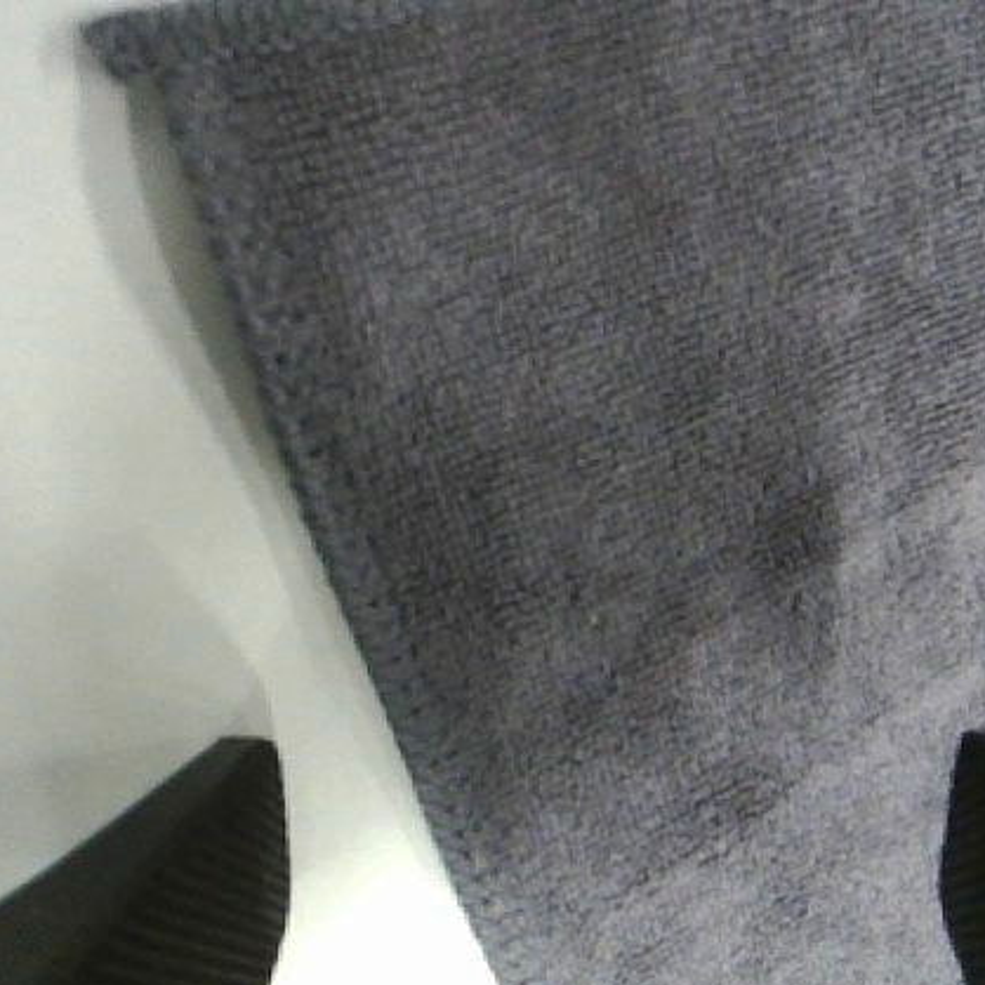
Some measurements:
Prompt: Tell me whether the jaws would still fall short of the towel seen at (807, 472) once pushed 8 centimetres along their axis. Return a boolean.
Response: False

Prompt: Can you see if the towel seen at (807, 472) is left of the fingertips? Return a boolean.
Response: False

